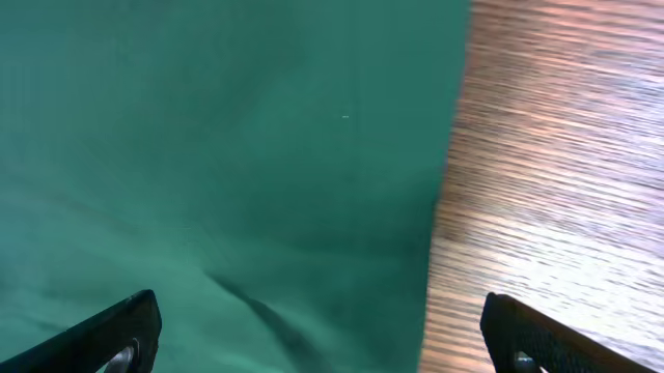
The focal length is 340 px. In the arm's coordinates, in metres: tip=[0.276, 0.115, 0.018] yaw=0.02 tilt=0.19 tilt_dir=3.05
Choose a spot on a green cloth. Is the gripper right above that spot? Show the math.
Green cloth: pixel (224, 130)
Spot straight below the gripper: (345, 246)
Error right in the picture ~ -0.043 m
Error up in the picture ~ 0.041 m
Picture right, in the arm's axes = (cos(yaw), sin(yaw)) = (cos(0.02), sin(0.02)) = (1.000, 0.020)
Picture up, in the arm's axes = (-sin(yaw), cos(yaw)) = (-0.020, 1.000)
Move = error right * picture right + error up * picture up = -0.043 * (1.000, 0.020) + 0.041 * (-0.020, 1.000) = (-0.044, 0.040) m
New position = tip + move = (0.276, 0.115) + (-0.044, 0.040) = (0.232, 0.155) m
Distance to move = sqrt((-0.044)**2 + 0.040**2) = 0.059 m
Lined up (within 0.02 m)? 0.059 >= 0.02, so no
